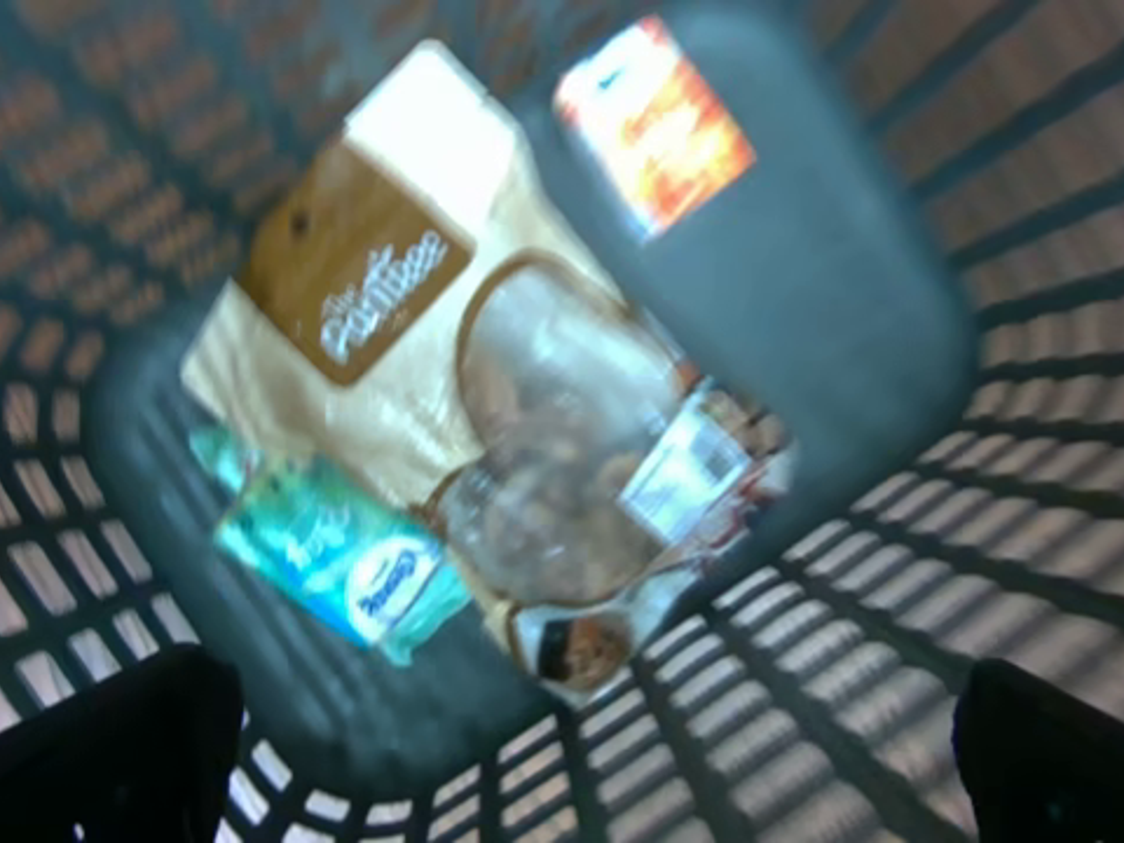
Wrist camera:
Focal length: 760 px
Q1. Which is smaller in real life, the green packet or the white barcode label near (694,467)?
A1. The white barcode label.

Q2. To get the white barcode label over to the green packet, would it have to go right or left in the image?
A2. Left.

